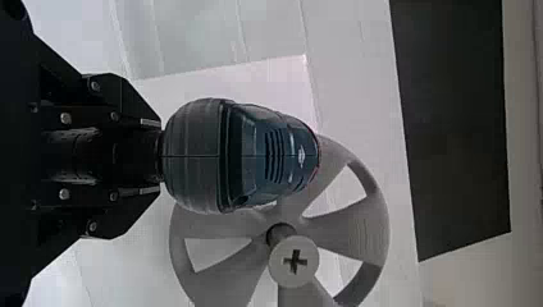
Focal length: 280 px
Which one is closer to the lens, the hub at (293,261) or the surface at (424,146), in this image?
the hub at (293,261)

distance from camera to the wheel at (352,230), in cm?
35 cm

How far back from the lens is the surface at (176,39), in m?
0.93 m

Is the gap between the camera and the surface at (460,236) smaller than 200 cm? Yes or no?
yes

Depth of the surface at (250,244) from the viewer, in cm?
37 cm

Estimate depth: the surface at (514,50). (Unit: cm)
125 cm

